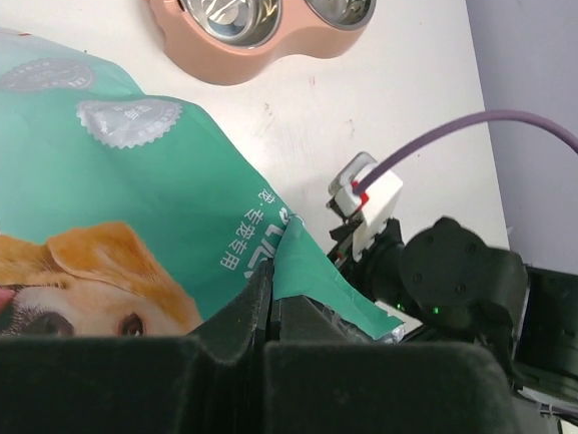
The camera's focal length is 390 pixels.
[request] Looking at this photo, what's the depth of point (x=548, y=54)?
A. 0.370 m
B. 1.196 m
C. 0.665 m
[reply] C. 0.665 m
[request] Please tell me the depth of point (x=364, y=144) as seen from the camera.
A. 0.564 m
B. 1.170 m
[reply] A. 0.564 m
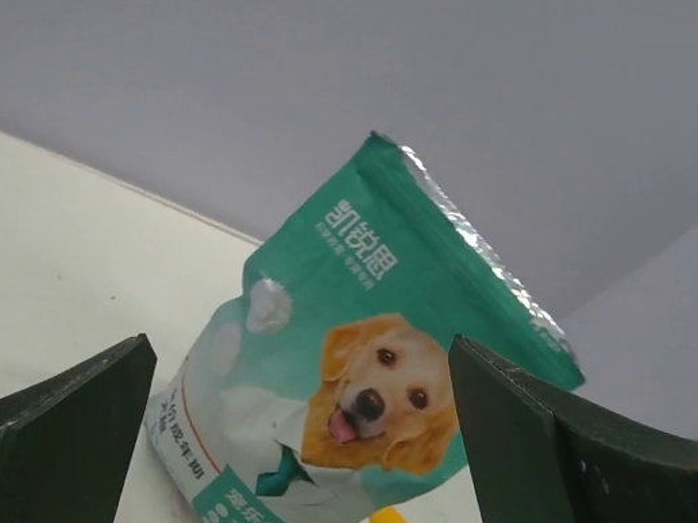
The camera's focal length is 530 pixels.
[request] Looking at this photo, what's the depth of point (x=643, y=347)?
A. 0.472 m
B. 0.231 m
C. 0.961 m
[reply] C. 0.961 m
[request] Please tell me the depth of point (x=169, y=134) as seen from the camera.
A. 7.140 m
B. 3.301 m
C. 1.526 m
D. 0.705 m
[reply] D. 0.705 m
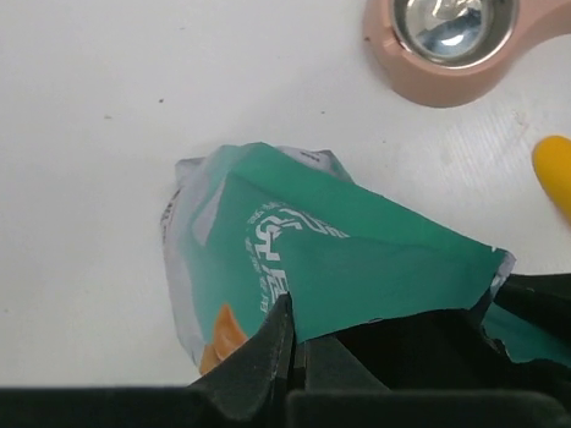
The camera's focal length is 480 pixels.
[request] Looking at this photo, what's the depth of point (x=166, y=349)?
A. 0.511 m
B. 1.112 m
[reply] A. 0.511 m
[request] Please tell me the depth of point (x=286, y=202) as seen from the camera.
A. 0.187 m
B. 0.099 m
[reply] A. 0.187 m
